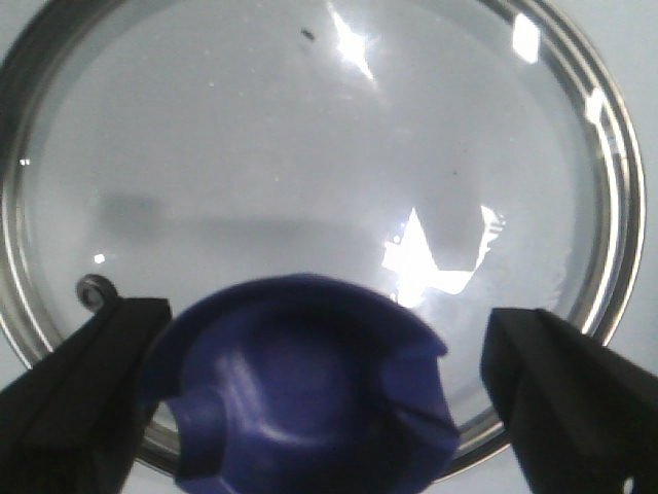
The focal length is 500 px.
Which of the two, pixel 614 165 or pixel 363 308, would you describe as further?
pixel 614 165

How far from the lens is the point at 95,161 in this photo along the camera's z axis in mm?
135

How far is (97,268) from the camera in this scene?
0.147 meters

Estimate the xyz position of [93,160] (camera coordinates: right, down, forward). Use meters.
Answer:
(-0.063, -0.017, 0.135)

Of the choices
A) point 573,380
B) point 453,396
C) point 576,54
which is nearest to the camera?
point 573,380

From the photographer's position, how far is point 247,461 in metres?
0.103

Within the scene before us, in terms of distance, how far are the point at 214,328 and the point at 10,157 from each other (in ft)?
0.272

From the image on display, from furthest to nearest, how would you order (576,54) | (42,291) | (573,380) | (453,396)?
(453,396) > (42,291) > (576,54) > (573,380)

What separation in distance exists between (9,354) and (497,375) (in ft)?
0.484

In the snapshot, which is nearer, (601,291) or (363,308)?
(363,308)

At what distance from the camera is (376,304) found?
3.36 inches

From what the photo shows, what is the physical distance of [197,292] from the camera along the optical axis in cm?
15.2

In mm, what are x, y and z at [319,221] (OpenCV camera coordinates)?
(-3, -1, 144)

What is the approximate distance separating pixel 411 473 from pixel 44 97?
0.122 meters

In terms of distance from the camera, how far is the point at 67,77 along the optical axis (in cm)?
12.5

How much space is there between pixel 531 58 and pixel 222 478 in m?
0.117

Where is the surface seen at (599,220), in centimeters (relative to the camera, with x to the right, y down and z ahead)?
(7.6, -0.1, 14.3)

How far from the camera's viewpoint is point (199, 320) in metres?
0.086

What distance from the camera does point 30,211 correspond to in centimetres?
14.0

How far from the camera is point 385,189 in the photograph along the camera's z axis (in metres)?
0.140

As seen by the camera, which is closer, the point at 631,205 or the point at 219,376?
the point at 219,376

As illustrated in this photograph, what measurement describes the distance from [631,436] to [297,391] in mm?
58

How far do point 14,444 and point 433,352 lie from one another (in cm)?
6.4
